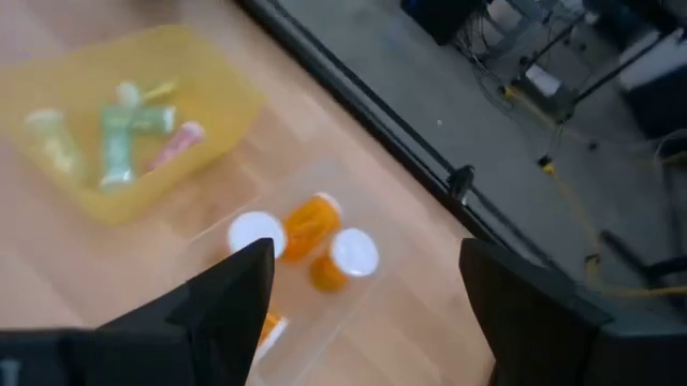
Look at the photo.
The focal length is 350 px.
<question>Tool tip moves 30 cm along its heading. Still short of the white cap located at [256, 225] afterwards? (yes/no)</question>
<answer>No.</answer>
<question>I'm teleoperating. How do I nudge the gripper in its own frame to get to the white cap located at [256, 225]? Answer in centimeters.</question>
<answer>Left by 8.1 cm, then down by 6.8 cm, then forward by 15.7 cm.</answer>
